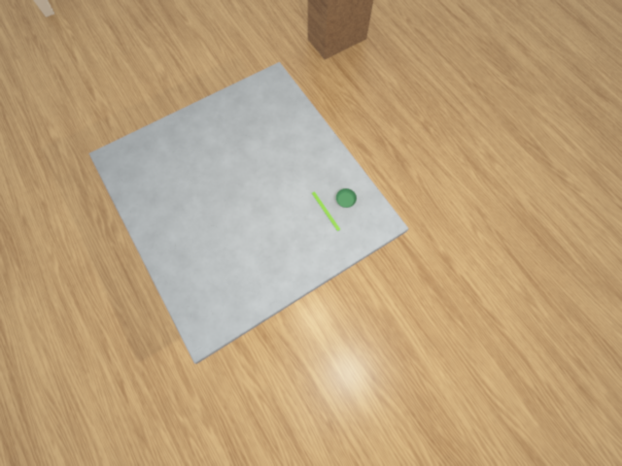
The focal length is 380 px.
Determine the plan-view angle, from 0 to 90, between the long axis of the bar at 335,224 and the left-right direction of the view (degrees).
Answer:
58
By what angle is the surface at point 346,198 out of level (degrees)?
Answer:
2
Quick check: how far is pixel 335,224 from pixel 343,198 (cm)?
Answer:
9
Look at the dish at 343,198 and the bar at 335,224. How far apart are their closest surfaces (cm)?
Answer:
4
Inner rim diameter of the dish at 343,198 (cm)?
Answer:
6
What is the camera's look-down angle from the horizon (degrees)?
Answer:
70
